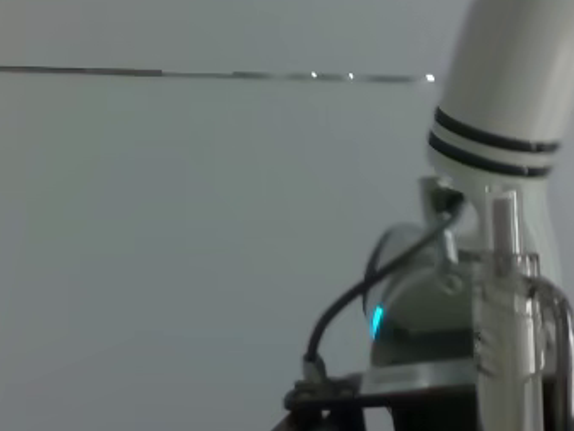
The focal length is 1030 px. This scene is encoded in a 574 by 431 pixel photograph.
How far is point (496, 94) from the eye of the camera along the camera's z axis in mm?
438

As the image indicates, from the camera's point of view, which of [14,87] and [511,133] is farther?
[14,87]

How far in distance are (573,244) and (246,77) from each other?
1.050 feet

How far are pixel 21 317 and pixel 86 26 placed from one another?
236mm

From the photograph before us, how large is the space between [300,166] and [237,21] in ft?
0.412

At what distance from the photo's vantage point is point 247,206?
82.4cm

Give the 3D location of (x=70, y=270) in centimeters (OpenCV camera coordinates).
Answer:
(-17.1, 4.3, 81.2)

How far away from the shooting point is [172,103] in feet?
2.596

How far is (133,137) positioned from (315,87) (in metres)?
0.148

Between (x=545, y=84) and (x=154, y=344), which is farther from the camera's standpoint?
(x=154, y=344)

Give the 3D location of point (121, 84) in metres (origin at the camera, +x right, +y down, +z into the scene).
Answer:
(-0.126, -0.100, 0.780)

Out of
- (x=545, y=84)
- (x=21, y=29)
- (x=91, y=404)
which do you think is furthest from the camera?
(x=91, y=404)

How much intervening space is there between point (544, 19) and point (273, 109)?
39.8 centimetres

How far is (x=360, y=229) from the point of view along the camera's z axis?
84.7cm

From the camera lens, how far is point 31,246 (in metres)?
0.802

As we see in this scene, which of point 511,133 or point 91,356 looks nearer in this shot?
point 511,133

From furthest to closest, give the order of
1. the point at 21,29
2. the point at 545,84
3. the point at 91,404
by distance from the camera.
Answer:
1. the point at 91,404
2. the point at 21,29
3. the point at 545,84

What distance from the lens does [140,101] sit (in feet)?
2.581

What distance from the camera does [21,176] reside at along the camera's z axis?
786 mm

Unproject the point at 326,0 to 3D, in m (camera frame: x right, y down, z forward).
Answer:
(0.030, -0.165, 0.792)

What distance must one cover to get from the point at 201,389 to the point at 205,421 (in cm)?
3.0

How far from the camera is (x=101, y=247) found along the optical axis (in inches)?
31.93

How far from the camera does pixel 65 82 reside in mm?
773
